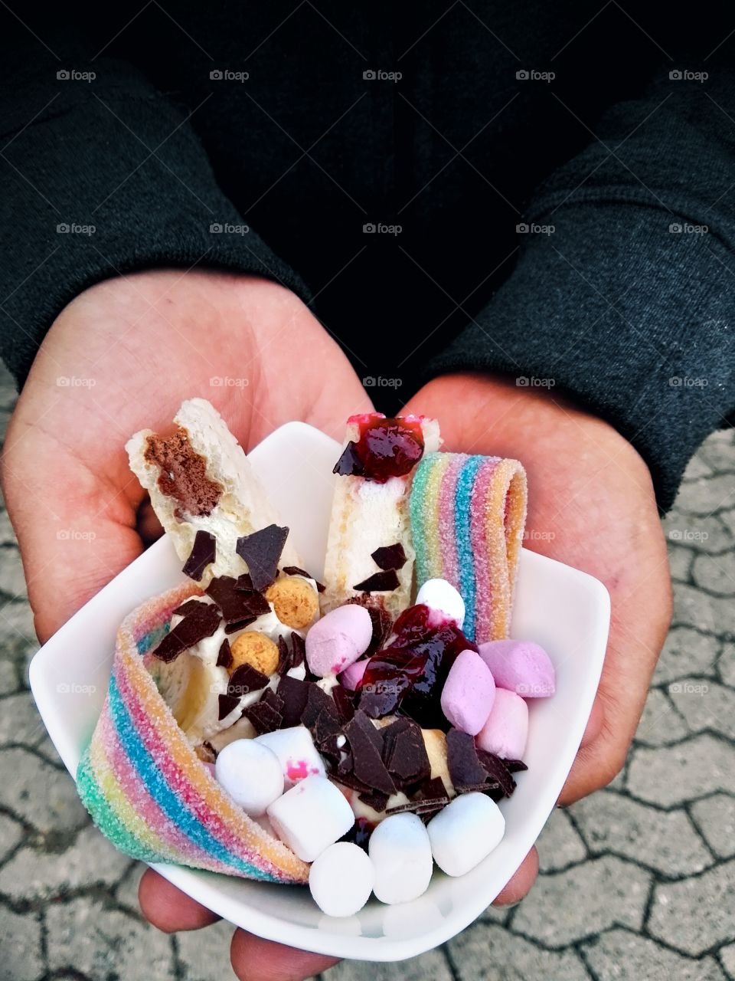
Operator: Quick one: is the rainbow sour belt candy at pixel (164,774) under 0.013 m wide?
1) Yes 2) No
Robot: 2)
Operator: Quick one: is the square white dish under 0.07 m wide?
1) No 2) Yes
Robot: 1)
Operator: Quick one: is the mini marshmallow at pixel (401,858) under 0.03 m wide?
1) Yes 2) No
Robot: 1)
